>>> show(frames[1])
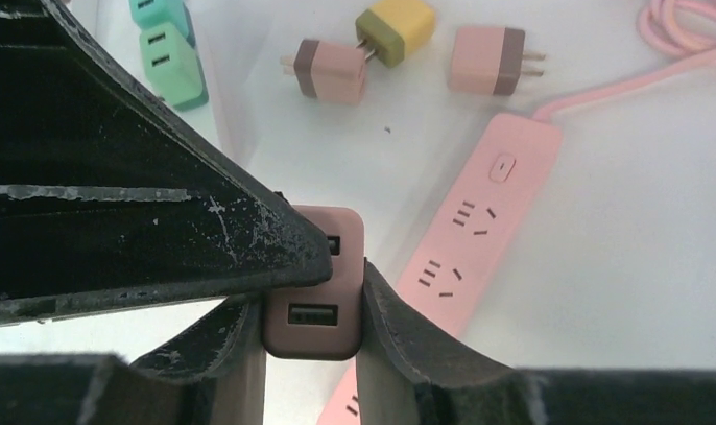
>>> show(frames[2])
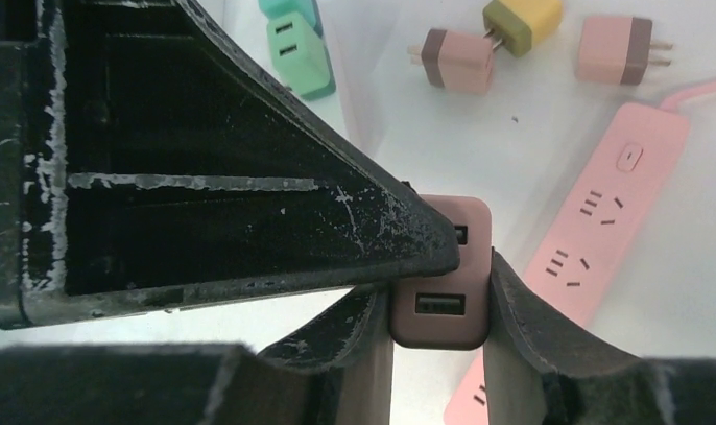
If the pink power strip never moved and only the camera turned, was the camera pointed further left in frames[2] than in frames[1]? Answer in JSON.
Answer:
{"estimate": "yes"}
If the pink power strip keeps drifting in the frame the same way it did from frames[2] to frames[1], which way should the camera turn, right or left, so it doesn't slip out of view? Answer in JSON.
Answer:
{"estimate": "left"}
